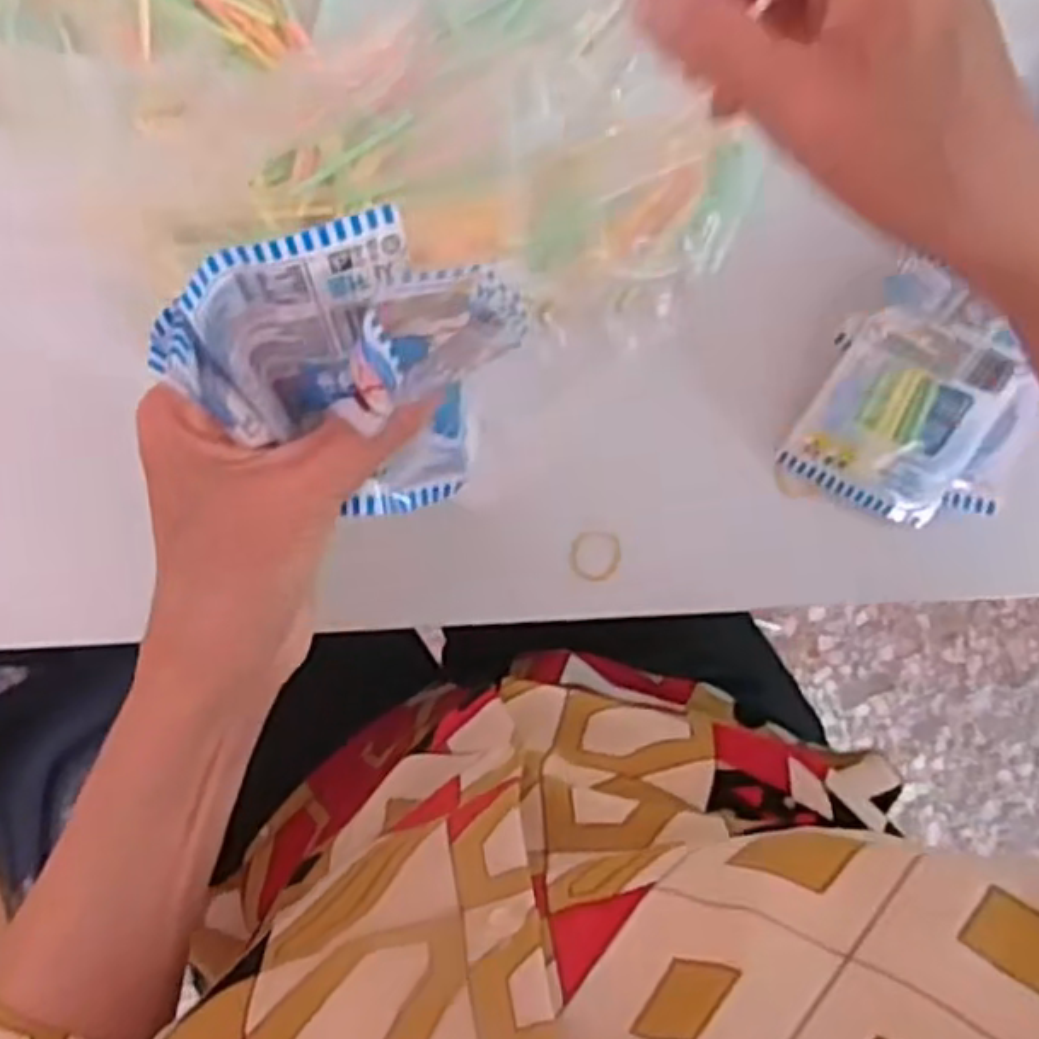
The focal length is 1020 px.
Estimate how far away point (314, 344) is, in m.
0.259
